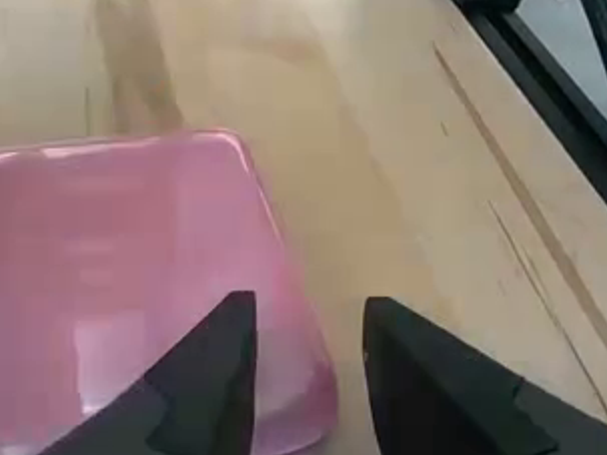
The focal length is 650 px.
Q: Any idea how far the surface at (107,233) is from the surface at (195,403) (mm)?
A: 69 millimeters
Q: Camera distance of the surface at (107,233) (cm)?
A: 12.9 centimeters
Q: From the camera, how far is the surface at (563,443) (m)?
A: 0.063 meters
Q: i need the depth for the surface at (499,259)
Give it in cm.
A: 14.9 centimeters
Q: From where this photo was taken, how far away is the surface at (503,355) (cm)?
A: 13.3 centimeters
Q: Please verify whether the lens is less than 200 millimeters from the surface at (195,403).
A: Yes
